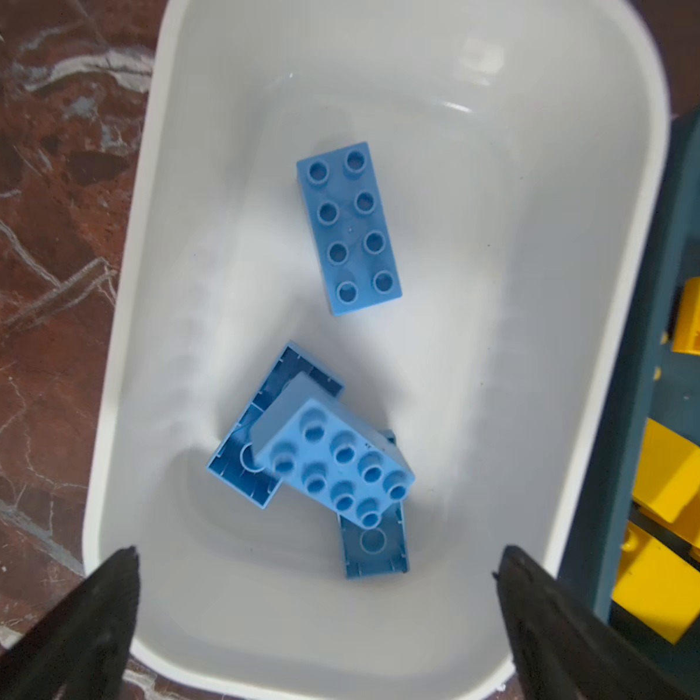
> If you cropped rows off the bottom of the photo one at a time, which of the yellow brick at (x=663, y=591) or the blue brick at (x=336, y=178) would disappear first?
the yellow brick
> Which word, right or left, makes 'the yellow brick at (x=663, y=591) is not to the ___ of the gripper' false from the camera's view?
right
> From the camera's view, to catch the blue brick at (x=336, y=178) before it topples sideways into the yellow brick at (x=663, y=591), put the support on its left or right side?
right
